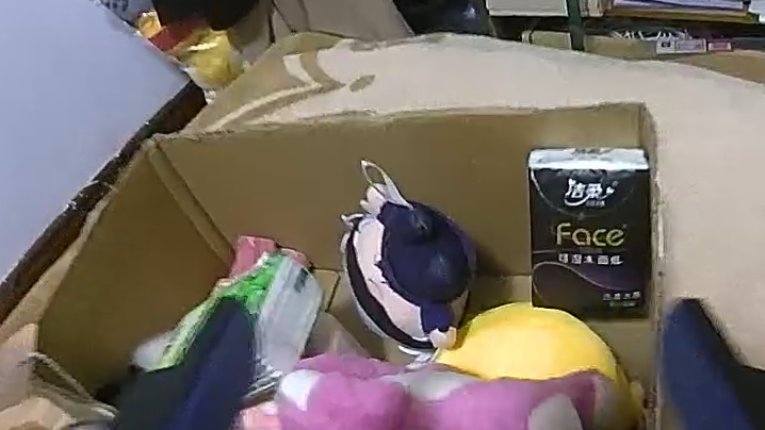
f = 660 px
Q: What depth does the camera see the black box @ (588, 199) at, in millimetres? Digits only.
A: 243
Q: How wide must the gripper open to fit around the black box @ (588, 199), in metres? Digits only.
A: 0.046
